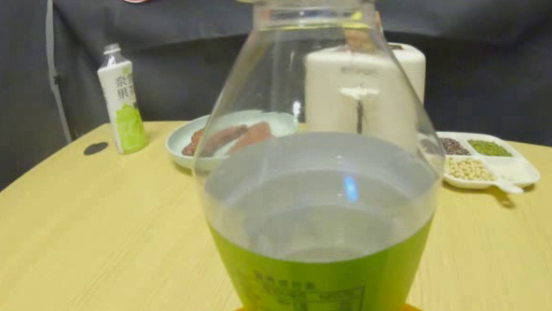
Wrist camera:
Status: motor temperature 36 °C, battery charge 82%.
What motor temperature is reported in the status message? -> The reported motor temperature is 36 °C.
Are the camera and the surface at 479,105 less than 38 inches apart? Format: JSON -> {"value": true}
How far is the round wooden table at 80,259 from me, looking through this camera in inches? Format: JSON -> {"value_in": 9.0}
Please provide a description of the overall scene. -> A transparent bottle with a green label fills the foreground, in front of a light wooden table with a curved edge. On the table are a white and green bottle, a pale plate holding reddish-brown food items, a white appliance-like object, and a divided white dish containing beans or similar small items. Dark material covers the background.
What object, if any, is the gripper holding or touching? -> Apparently a clear bottle with a green label.
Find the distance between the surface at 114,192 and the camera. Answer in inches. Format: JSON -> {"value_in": 13.8}
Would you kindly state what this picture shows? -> The picture shows a close view of a clear bottle with a green label, with food and other items on a light wooden table behind it.
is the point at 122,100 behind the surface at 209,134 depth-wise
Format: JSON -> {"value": true}
